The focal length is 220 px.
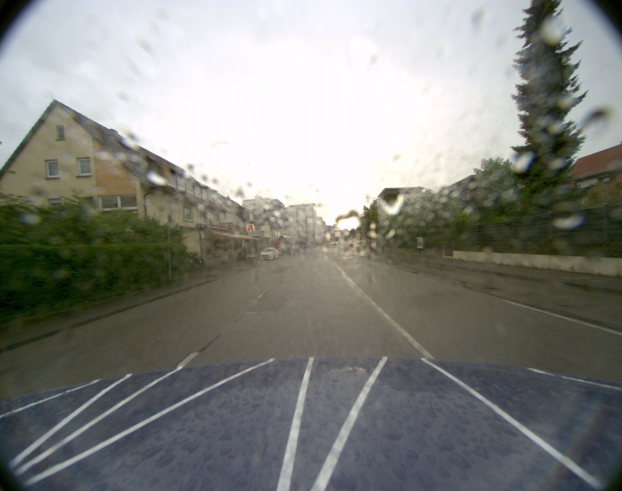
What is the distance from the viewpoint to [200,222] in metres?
21.7

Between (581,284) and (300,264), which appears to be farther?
(300,264)

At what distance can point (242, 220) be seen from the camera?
34.0 m

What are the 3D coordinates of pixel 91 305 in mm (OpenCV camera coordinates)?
(-6556, 1713, 6496)

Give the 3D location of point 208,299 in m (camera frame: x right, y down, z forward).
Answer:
(-3.49, 1.73, 7.36)

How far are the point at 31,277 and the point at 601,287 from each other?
50.3 feet

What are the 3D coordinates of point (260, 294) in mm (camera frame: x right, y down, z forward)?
(-1855, 1674, 7826)

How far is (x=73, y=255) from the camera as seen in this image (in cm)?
588

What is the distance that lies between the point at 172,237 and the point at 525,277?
1602 centimetres

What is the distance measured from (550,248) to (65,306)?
1712 cm

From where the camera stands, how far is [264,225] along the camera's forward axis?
170 feet

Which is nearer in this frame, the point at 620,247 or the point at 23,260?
the point at 23,260

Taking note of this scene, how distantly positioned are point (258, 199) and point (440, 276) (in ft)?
228

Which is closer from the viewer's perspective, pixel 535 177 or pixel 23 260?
pixel 23 260

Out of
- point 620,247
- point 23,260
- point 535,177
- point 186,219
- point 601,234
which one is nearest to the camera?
point 23,260

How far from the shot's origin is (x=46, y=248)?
5.80 meters

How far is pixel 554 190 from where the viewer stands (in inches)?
464

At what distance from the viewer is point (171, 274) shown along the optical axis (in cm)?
995

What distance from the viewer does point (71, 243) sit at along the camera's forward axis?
23.5 ft

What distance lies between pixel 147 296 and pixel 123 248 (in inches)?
74.0

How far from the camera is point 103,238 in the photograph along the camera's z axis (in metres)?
7.94

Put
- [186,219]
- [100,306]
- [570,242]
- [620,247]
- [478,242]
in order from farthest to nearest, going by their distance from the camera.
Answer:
[186,219]
[478,242]
[570,242]
[620,247]
[100,306]

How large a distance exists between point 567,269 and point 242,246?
2689 cm
